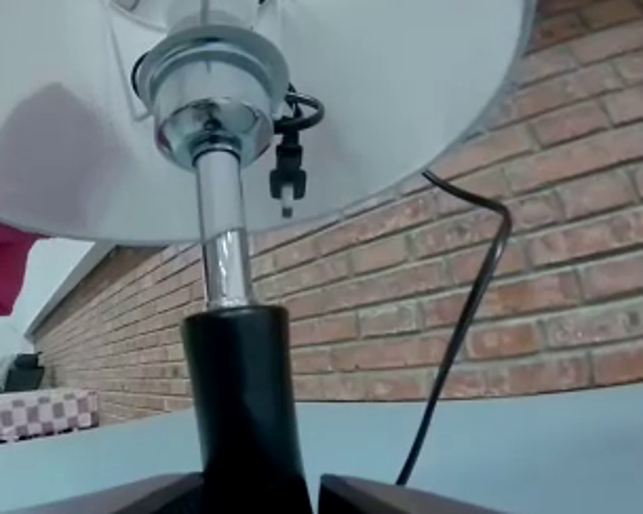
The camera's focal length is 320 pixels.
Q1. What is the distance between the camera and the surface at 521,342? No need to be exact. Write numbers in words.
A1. forty-three centimetres

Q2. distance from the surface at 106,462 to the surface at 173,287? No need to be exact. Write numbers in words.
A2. seventy-four centimetres

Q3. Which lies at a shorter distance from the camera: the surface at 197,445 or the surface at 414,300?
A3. the surface at 197,445

